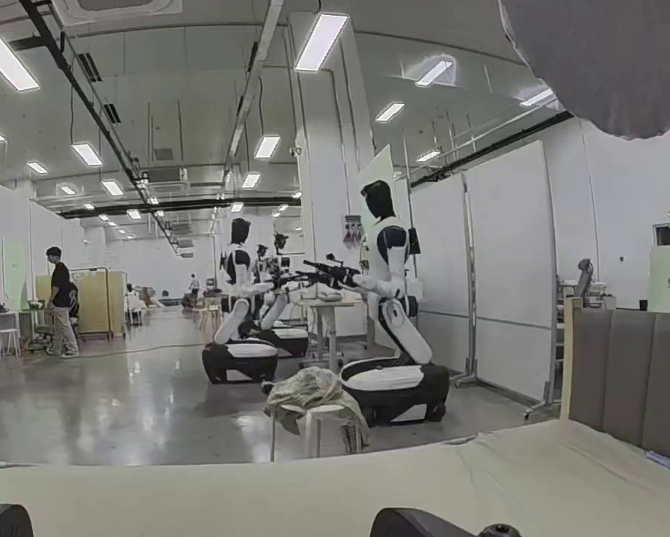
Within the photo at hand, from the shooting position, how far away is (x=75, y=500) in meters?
0.660

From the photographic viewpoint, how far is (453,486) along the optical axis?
0.900m

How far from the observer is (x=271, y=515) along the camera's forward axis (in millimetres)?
733

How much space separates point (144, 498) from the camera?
729 mm

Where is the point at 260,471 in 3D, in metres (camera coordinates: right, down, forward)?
(-0.160, 0.488, 0.940)

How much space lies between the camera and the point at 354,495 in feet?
2.790

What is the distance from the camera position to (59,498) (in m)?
0.649

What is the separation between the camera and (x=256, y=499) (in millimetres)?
794

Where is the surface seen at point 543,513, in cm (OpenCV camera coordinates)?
(47.8, 47.7, 75.6)

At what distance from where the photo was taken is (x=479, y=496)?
2.779 ft

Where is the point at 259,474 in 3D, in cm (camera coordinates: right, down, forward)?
(-16.0, 48.7, 92.0)

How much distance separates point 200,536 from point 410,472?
560mm

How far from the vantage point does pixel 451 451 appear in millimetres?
1132
